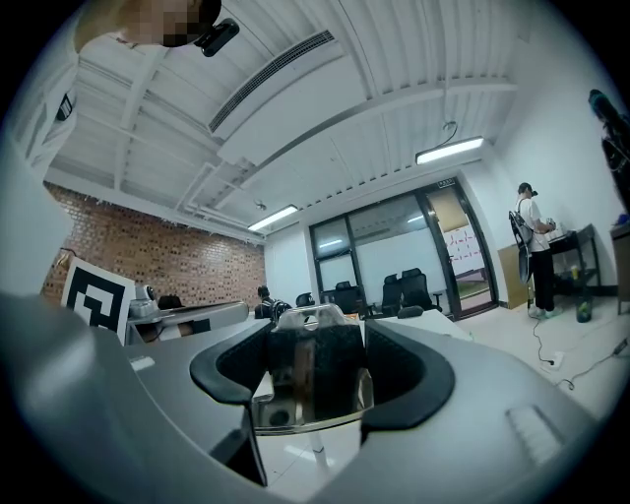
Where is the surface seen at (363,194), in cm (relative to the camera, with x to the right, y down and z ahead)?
(93.2, -105.6, 275.1)

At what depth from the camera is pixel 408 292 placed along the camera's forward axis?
218.9 cm

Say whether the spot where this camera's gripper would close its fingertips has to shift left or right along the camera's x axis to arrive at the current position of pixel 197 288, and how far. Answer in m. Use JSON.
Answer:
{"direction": "left", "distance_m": 2.121}

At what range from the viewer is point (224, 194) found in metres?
2.248

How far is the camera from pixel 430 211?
2432 millimetres

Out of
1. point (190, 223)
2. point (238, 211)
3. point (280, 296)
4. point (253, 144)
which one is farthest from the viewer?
point (280, 296)

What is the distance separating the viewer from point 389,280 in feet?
8.073

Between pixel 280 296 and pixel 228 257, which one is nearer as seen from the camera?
pixel 228 257

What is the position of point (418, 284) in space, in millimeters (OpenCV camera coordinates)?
(1709, 615, 2153)

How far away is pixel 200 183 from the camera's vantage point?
1730mm

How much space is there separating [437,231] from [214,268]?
14.270 ft

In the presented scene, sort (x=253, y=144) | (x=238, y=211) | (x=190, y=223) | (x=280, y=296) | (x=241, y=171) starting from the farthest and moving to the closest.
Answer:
(x=280, y=296)
(x=238, y=211)
(x=190, y=223)
(x=241, y=171)
(x=253, y=144)

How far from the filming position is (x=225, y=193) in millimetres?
2236

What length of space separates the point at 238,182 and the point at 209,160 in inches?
21.62

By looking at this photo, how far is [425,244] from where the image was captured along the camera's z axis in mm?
2414

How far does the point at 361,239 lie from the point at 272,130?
2496mm

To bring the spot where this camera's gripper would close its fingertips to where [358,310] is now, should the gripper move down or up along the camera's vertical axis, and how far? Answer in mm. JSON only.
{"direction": "down", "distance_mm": 1035}

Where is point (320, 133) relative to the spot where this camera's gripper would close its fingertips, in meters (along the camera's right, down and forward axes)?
(0.055, -1.360, 1.339)

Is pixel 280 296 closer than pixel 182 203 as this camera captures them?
No

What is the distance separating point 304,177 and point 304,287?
85.59 inches

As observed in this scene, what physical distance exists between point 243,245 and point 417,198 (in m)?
4.016

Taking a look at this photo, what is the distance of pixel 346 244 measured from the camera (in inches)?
124.74

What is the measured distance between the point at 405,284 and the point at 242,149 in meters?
2.988

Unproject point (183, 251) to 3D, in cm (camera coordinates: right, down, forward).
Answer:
(-236.2, 6.1, 213.1)

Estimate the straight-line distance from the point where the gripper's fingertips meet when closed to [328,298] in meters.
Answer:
3.199

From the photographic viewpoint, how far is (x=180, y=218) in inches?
82.07

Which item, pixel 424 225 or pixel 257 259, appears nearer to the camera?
pixel 424 225
